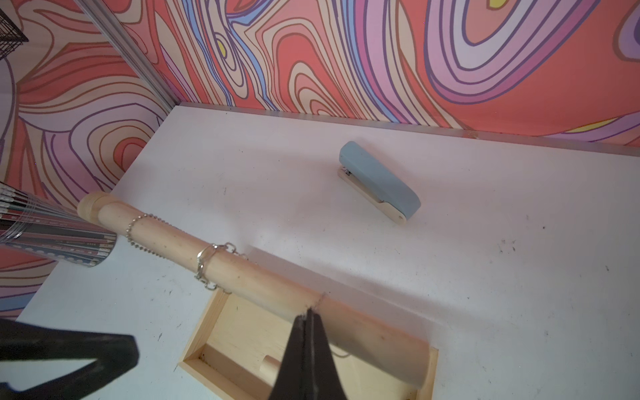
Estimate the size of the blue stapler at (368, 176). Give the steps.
Real size ≈ 14.8 cm
Edge pixels: (339, 152), (413, 213)
Size in the image = √((413 - 339)² + (213 - 152)²) = 96 px
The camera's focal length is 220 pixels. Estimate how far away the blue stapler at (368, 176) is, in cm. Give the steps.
Distance = focal length × real size / size in the image = 220 × 14.8 / 96 = 33.9 cm
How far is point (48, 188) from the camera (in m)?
0.49
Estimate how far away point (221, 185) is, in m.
0.48
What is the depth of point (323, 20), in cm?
38.1
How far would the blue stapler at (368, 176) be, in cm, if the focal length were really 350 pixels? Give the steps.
Distance = focal length × real size / size in the image = 350 × 14.8 / 96 = 54.0 cm
